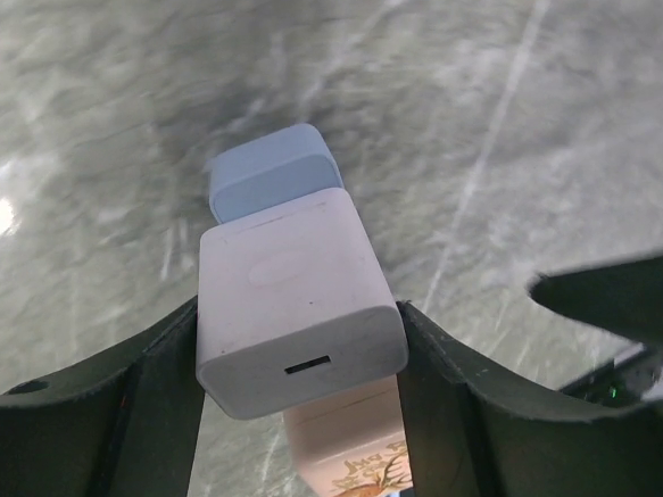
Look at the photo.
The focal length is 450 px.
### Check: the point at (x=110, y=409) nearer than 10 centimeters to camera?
yes

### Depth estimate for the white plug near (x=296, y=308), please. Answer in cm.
11.2 centimeters

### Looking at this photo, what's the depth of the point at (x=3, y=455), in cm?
5.2 centimeters

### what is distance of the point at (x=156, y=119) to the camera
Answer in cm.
16.3 centimeters

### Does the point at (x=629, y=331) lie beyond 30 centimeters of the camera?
no

